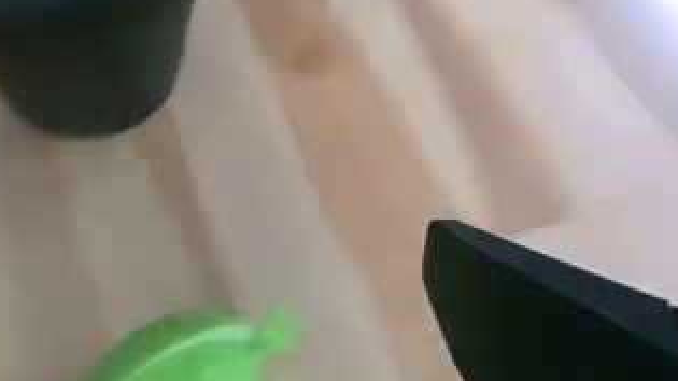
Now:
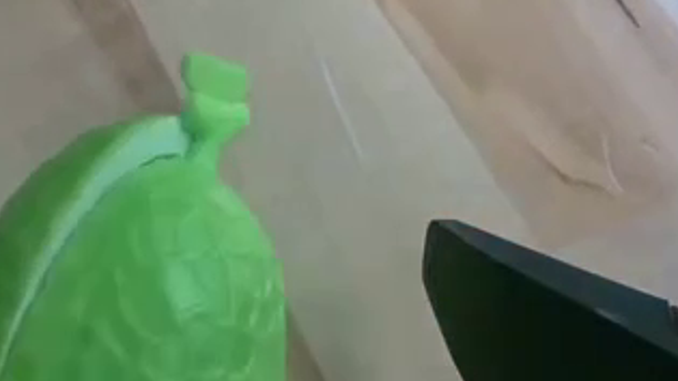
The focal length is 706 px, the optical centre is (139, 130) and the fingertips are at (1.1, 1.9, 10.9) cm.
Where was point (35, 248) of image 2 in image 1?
[148, 355]
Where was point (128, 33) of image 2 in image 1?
[208, 253]
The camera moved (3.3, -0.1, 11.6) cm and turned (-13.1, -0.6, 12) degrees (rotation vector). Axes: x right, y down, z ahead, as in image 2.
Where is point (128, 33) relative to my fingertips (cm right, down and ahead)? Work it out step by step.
Same point in image 1: (208, 253)
Lens distortion: small
Without the rotation = (208, 253) rotated by (13.1, 0.6, -12) degrees = (222, 74)
Disparity in x = 222 - 128 = 94 px
Pixels from centre = 222 - 139 = 83 px
Depth = (focal length * move right - pixels from centre * move ahead) / disparity = (706 * 3.3 - 83 * 11.6) / 94 = (2329.8 - 962.8) / 94 = 1367 / 94 = 14.5 cm
Right of the camera = (x - centre x) * depth / focal length = (128 - 139) * 14.5 / 706 = -0.2 cm
Down from the camera = (y - centre y) * depth / focal length = (33 - 130) * 14.5 / 706 = -2.0 cm
From the fingertips = (right, down, depth) - fingertips = (-0.2, -2.0, 14.5) - (1.1, 1.9, 10.9) = (-1.3, -3.9, 3.6) cm
Is that point where the fingertips would close? no
